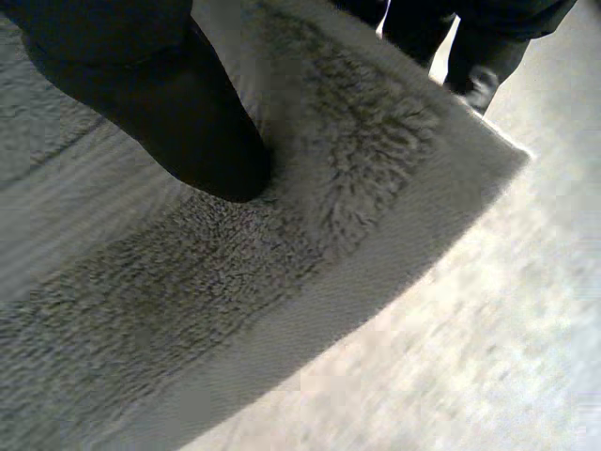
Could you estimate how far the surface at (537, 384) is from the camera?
Approximately 678 mm
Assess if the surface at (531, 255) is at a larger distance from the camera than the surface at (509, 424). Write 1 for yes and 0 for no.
1
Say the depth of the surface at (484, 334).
Approximately 665 mm
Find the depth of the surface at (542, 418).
Approximately 664 mm
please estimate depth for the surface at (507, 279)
Approximately 713 mm
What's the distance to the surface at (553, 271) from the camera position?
Approximately 760 mm
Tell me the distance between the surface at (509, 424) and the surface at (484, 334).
Approximately 155 mm
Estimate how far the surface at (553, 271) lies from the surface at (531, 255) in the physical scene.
Approximately 65 mm
